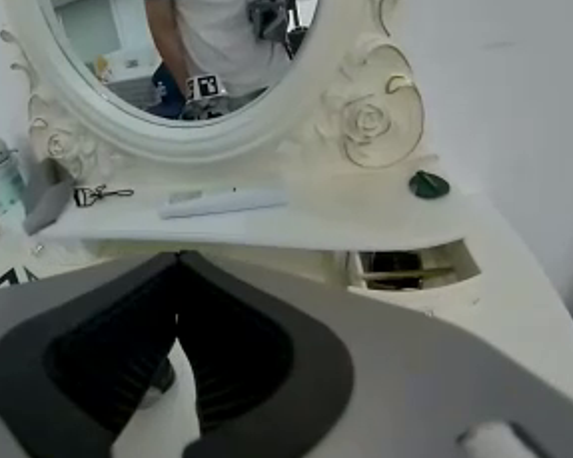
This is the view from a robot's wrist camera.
Prompt: Which has more distance from the camera: pixel column 364, row 45 or pixel column 200, row 119?
Response: pixel column 200, row 119

Prompt: I'd like the distance from the camera to pixel column 298, row 85. [metres] A rough figure will do.
Response: 0.37 m

Prompt: Compute the depth of pixel column 268, row 107 in camera coordinates. [metres] A rough figure will do.
Response: 0.40 m

Prompt: What distance is pixel column 88, row 233 from the camera at? [metres] A rough figure will do.
Response: 0.40 m

Prompt: What distance separates pixel column 456, row 199 from the camera? [metres] A rough figure will do.
Response: 0.42 m

Prompt: Now find how far pixel column 88, row 233 is from pixel column 364, row 45. [metres] A rough figure will do.
Response: 0.47 m

Prompt: Camera distance of pixel column 262, row 95? [metres] A rough figure will do.
Response: 0.40 m

